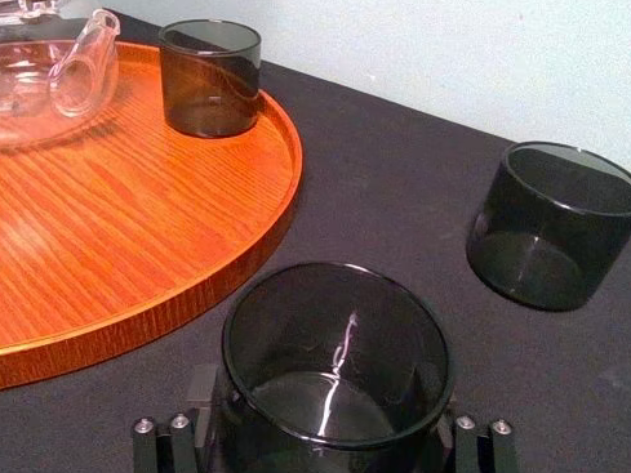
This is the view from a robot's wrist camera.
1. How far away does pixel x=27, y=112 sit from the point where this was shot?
28.1 cm
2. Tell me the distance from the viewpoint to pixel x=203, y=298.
21.9 cm
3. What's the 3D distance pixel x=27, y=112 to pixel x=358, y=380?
23.7 cm
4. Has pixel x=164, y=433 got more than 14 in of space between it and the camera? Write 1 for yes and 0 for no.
0
